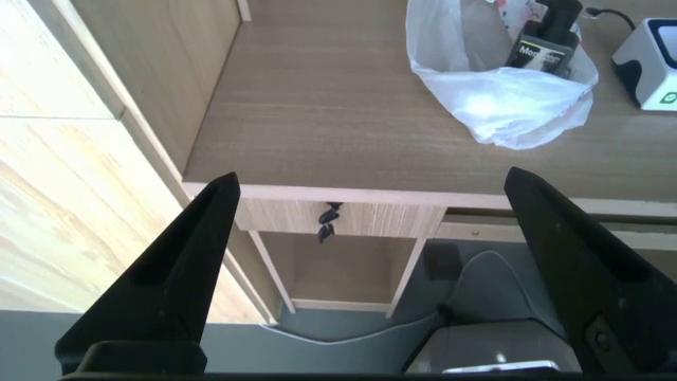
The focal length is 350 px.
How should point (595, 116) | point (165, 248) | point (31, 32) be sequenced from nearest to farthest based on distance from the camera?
1. point (165, 248)
2. point (31, 32)
3. point (595, 116)

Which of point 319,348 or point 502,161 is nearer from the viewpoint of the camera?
point 502,161

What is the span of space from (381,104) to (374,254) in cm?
59.2

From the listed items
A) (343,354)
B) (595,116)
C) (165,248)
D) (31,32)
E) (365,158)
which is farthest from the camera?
(343,354)

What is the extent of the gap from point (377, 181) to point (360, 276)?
23.55 inches

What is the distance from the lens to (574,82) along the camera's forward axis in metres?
0.38

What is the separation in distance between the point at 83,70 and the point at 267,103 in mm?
228

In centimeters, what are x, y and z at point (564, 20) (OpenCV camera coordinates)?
(23.0, -18.9, 36.3)

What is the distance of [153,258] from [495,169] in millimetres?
395

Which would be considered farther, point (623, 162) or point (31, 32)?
point (623, 162)

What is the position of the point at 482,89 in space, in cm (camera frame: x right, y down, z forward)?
(15.4, -12.3, 38.5)

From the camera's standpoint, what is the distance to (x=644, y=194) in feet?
1.29

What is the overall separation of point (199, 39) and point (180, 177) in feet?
0.56

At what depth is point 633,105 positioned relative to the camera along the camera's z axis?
475 mm

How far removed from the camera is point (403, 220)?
0.47 metres

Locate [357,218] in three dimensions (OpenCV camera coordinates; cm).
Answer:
(2.0, 2.3, 46.5)

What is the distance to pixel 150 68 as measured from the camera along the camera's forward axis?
0.32 metres

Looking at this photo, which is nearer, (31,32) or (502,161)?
(31,32)

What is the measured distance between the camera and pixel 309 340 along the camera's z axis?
0.96 m

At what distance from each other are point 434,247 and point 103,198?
91.8 cm

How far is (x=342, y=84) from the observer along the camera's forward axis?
48.2cm

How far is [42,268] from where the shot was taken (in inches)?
23.55

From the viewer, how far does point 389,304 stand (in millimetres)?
905
